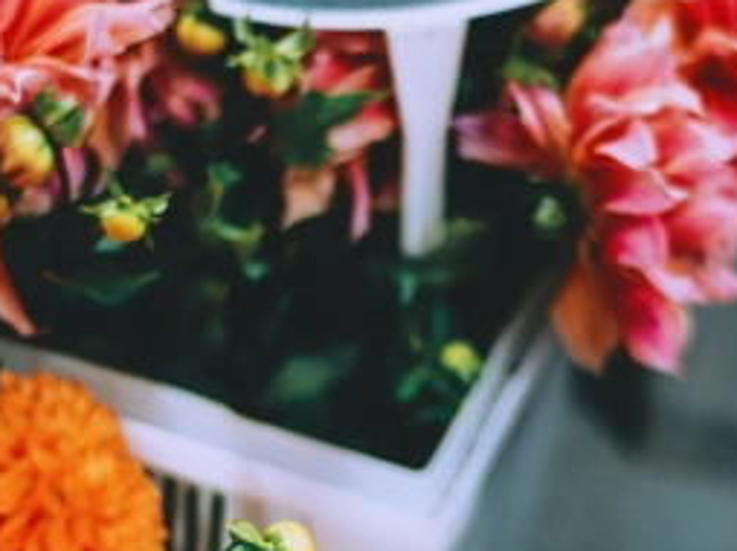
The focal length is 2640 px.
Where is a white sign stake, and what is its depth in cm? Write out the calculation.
Position in the image: (425, 123)
Edge pixels: (416, 256), (427, 24)
Apparent size = sqrt((427 - 416)^2 + (256 - 24)^2) = 232 px
Actual size: about 5.9 cm
Depth = focal length * actual size / apparent size = 2640 * 5.9 / 232 = 67.1 cm
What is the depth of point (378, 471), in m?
0.671
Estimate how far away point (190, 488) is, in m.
0.707
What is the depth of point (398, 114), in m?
0.677
